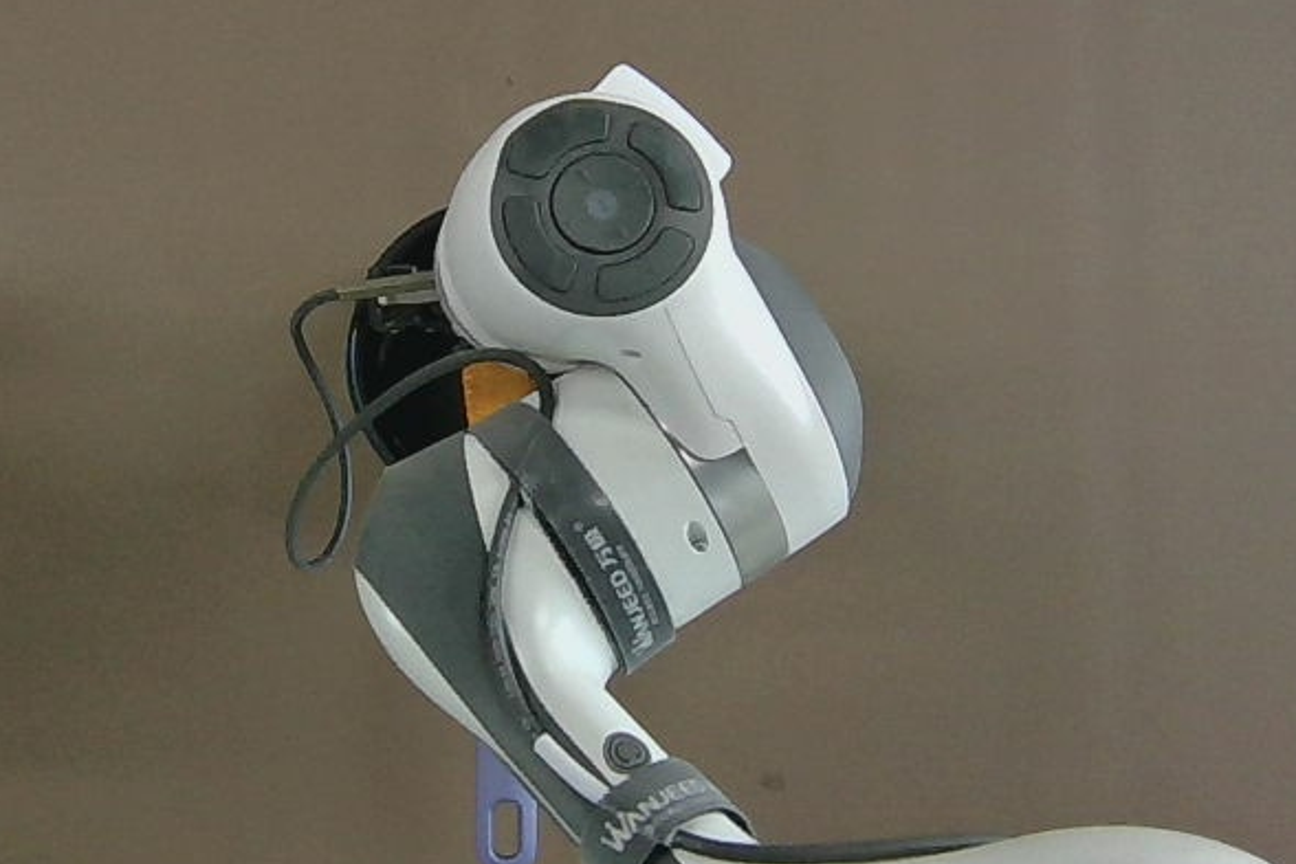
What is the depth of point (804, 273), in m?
0.89
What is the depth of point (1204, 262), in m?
0.89
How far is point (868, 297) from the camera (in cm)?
88.8
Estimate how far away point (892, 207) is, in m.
0.89
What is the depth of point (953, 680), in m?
0.86
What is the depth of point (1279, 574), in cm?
86.4
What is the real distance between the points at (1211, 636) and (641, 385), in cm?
53.3
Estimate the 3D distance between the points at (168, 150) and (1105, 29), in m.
0.57
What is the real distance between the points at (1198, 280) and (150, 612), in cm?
64.2
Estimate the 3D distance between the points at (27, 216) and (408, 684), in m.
0.35
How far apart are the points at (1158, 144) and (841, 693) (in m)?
0.38
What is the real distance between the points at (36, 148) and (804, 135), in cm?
45.7
